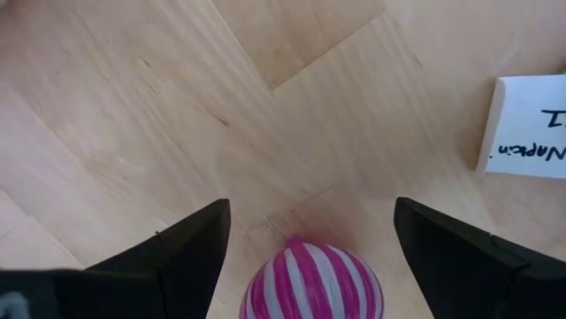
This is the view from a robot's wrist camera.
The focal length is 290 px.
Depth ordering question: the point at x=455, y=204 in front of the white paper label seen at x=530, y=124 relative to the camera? no
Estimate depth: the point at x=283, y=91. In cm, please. 11.2 centimeters
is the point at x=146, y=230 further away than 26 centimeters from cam no
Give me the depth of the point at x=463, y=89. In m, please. 0.104 meters
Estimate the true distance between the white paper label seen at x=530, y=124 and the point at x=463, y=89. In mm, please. 25 millimeters
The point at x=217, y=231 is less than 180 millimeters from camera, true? yes
